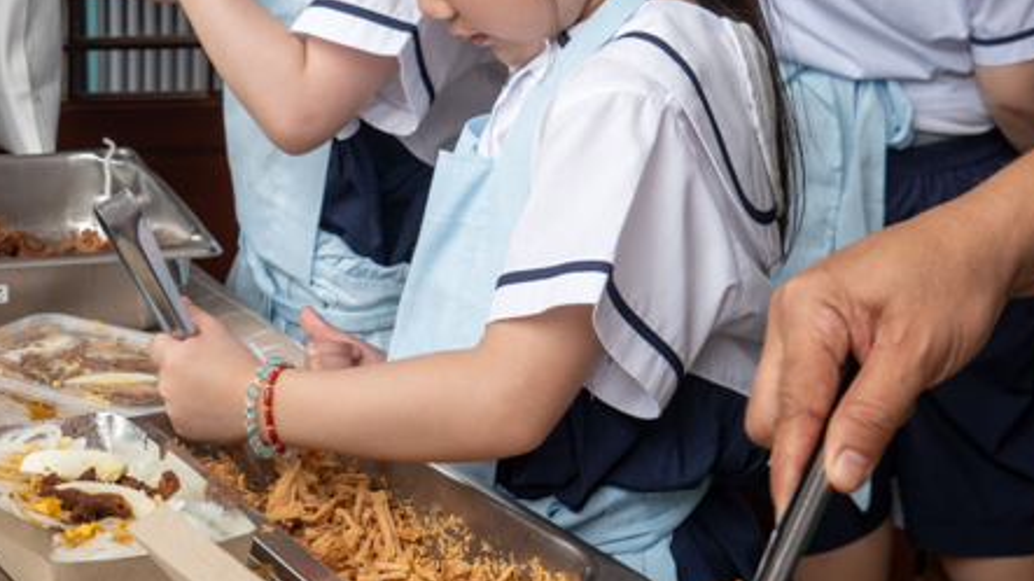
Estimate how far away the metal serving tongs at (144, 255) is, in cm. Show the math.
Edge pixels: (109, 196), (181, 339)
Actual size ≈ 13.0 cm
Apparent size = √((181 - 109)² + (339 - 196)²) = 160 px
Focal length ≈ 1700 px
Depth = focal length × actual size / apparent size = 1700 × 13.0 / 160 = 138.1 cm
